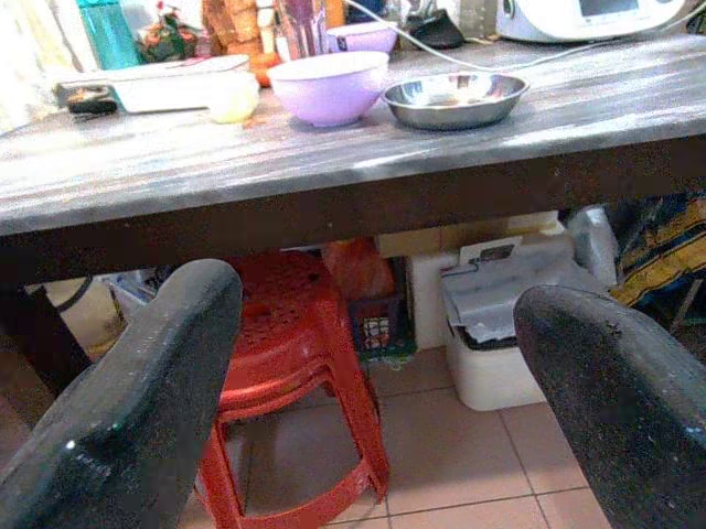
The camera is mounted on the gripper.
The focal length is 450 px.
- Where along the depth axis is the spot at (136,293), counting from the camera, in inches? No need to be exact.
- 38 inches
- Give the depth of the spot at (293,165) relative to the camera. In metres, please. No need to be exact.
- 0.43 metres
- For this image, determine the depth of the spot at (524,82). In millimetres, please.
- 477 millimetres
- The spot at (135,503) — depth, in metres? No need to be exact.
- 0.06 metres
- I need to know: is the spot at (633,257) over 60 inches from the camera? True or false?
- false
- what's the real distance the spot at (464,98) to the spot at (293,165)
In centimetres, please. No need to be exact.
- 24 centimetres
